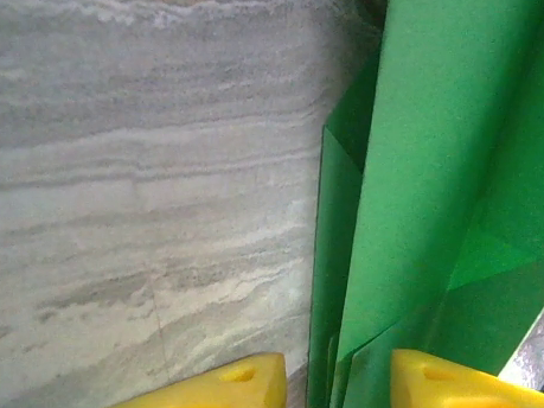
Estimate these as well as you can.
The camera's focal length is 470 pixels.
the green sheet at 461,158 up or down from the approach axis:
Up.
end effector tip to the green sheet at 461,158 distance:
50 millimetres.
